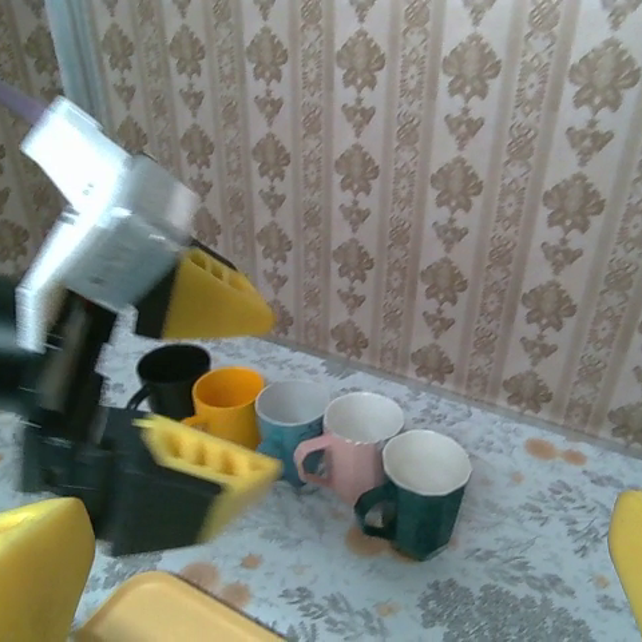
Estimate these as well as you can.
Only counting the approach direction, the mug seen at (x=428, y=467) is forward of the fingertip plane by 34 cm.
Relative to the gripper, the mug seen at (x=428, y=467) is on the right.
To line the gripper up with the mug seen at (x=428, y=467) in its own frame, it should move 8 cm to the right and 28 cm down.
